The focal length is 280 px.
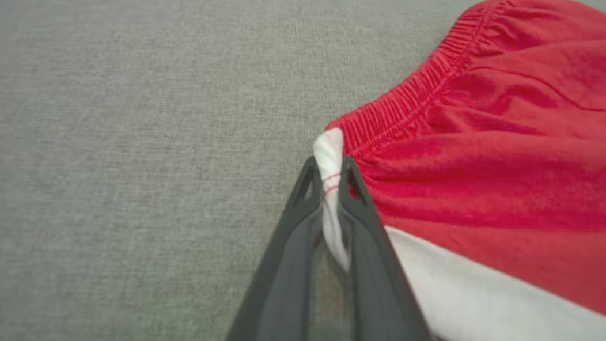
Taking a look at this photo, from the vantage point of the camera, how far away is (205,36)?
0.16 metres

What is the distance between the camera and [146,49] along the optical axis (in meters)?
0.15

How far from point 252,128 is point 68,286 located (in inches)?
3.29

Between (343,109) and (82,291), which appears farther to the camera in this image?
(343,109)

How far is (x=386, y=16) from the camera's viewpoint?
18.6cm

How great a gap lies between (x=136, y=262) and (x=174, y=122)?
0.06m

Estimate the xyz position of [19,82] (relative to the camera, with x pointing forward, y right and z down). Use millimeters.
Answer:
(140, -142, -44)

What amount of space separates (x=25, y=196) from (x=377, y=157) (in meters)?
0.14

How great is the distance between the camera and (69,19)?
6.68 inches

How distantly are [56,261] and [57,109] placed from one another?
74mm

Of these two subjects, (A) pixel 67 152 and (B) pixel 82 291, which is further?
(A) pixel 67 152

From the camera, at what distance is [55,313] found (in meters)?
0.09

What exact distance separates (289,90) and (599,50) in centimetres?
16.1

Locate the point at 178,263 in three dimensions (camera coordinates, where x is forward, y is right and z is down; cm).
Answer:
(9.8, -4.1, 3.1)

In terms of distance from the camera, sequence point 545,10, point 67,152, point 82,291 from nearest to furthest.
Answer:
point 82,291
point 67,152
point 545,10

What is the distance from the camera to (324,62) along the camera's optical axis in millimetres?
153

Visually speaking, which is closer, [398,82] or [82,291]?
[82,291]

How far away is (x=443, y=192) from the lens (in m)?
0.11

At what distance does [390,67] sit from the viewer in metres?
0.15

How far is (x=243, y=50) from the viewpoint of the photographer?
15.5cm

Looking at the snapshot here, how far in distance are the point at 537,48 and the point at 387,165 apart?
0.12 m

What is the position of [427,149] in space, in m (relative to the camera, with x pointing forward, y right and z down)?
(0.114, 0.052, -0.009)

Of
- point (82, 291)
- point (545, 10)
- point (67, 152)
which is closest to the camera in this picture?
point (82, 291)
